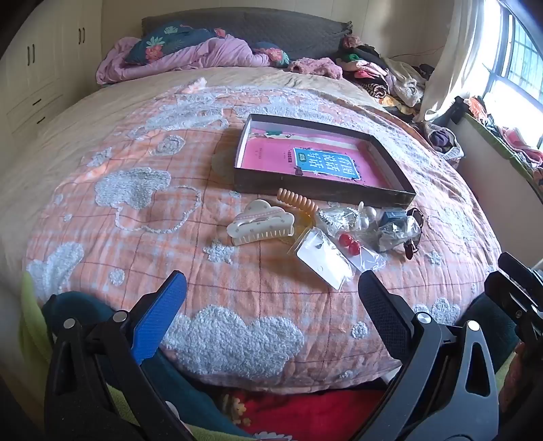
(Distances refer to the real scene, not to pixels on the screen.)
point-to-point distance the point at (287,65)–the point at (328,50): 658 mm
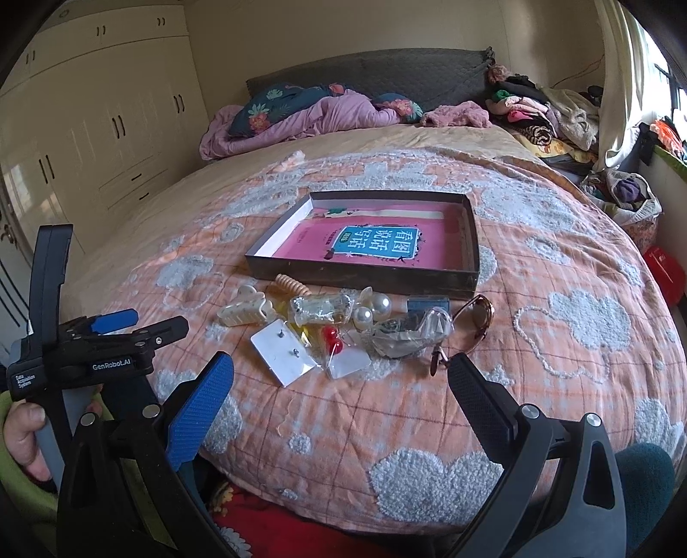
point-to-point distance the point at (232,425)–the point at (530,288): 369 mm
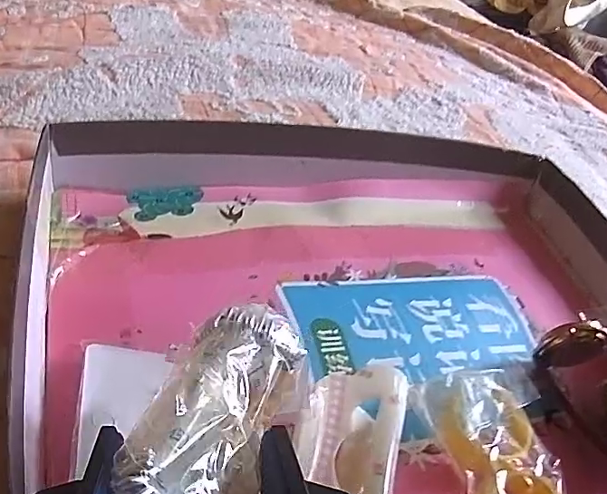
point-to-point distance the point at (360,477)–the point at (429,282): 133 mm
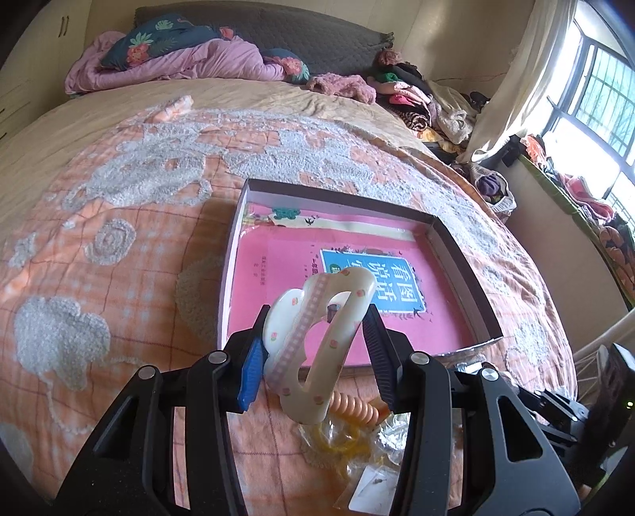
point-to-point distance the point at (400,87)–the point at (308,216): 1512 mm
